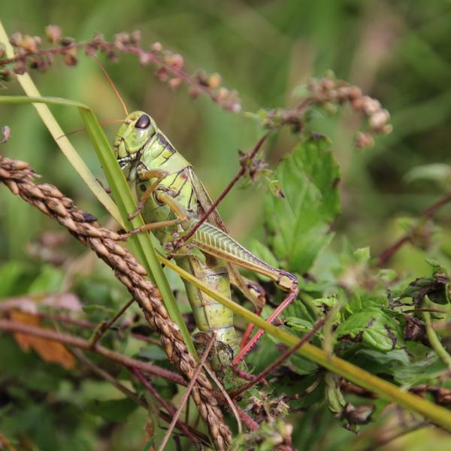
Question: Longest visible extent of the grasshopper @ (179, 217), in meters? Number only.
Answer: 0.04

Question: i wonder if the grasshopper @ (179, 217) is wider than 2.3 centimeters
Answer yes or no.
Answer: no

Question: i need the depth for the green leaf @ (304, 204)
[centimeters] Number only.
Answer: 15

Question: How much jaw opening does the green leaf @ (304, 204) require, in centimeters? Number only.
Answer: 1

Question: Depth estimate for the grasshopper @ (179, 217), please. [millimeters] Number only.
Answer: 144

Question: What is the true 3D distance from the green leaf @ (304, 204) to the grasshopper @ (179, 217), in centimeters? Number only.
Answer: 2

